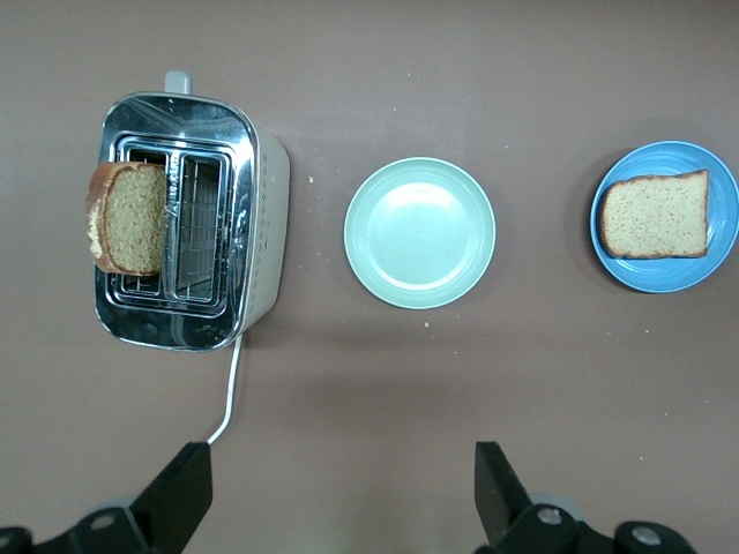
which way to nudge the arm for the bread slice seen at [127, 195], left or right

Left.

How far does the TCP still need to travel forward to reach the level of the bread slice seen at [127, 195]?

24.7 cm.

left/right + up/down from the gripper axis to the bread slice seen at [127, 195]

Left 21.1 cm, then up 11.9 cm.

